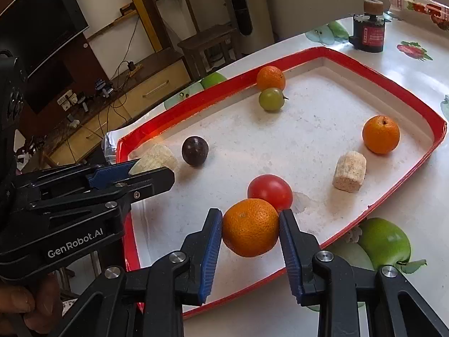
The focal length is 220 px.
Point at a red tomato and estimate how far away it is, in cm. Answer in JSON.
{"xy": [269, 191], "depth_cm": 14.8}
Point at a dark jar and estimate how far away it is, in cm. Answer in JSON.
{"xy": [369, 35], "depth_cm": 28.1}
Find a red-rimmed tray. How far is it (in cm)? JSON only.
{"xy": [419, 105], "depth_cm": 17.7}
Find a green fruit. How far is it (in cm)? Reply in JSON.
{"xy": [270, 99], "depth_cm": 23.0}
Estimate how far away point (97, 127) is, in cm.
139.4
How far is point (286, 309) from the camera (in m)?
0.124
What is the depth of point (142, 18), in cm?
143.9
